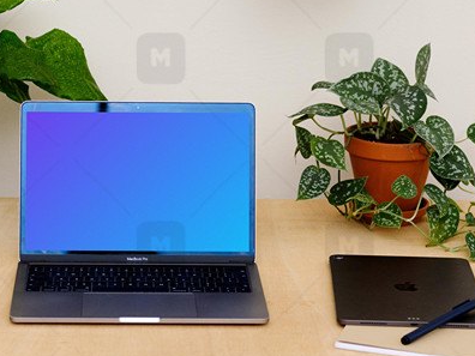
Q1. Not the pixel distance, the real one: how far is the white notebook at (450, 339) from the surface at (178, 245) (meters)?
A1. 0.40 m

Q2. Please report the distance between the lens and the laptop keyboard. (in meters)
A2. 2.22 m

Q3. distance from the laptop at (137, 213) to the laptop keyboard at (139, 279) (meters)?
A3. 0.10 m

Q4. Find the depth of the white notebook. (in meters)
A4. 2.05 m

Q5. At what distance from the camera does the laptop at (137, 213) appear (meters)?
A5. 2.28 m

Q6. From the camera, how far is the surface at (178, 245) (meters)?
A6. 2.28 m

